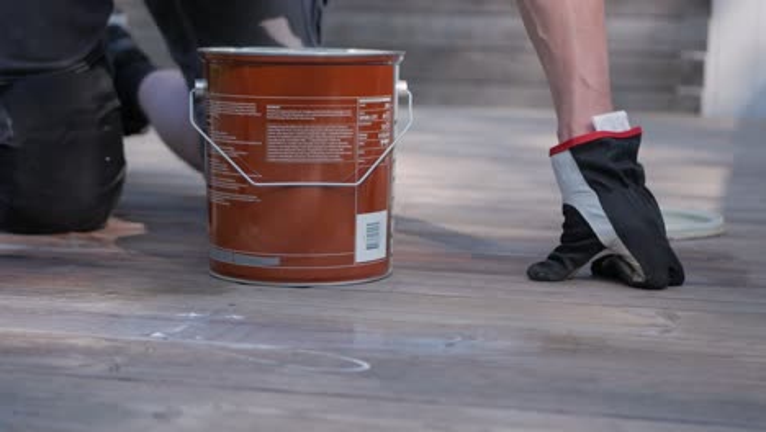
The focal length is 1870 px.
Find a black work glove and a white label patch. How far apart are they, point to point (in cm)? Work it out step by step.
Black work glove: pixel (609, 215), depth ~ 169.9 cm
White label patch: pixel (372, 236), depth ~ 173.2 cm
Difference across the image ~ 21.7 cm
Depth difference = 173.2 - 169.9 = 3.3 cm
Straight-line distance = sqrt(difference across the image**2 + depth difference**2) = sqrt(21.7**2 + 3.3**2) = 21.9 cm
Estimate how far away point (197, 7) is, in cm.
203.9
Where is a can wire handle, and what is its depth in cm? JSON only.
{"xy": [300, 184], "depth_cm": 168.5}
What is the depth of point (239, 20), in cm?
202.5
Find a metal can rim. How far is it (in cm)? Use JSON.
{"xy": [300, 51], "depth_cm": 168.5}
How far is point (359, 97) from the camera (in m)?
1.68
